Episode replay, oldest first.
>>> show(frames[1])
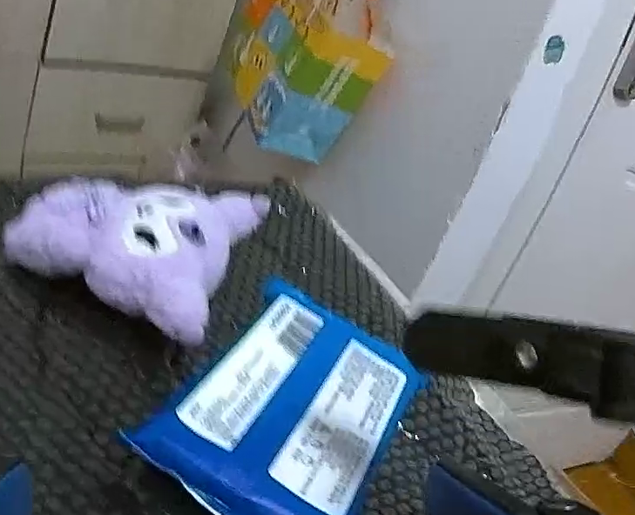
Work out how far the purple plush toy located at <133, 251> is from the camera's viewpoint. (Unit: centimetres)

25.8

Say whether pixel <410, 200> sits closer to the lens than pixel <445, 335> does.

No.

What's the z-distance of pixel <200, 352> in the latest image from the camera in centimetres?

26.9

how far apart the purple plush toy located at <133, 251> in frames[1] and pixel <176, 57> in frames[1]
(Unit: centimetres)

98.5

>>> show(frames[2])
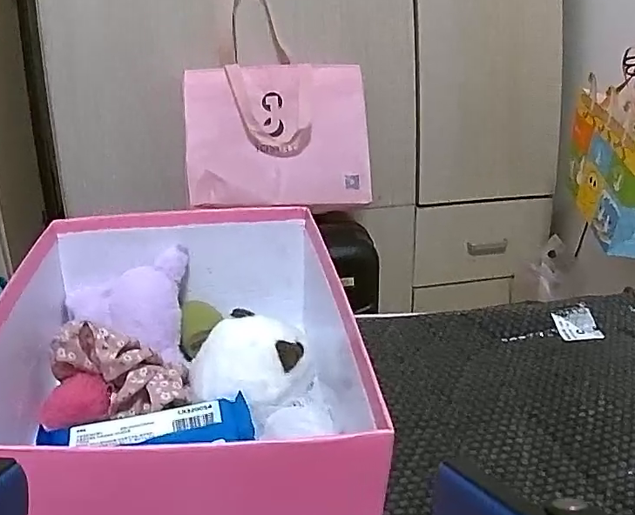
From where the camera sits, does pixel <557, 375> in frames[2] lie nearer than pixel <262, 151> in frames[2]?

Yes.

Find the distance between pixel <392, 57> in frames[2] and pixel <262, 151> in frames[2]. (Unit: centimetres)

33.7

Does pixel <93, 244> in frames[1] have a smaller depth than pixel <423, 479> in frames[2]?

Yes.

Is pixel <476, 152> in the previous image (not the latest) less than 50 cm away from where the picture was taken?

No.

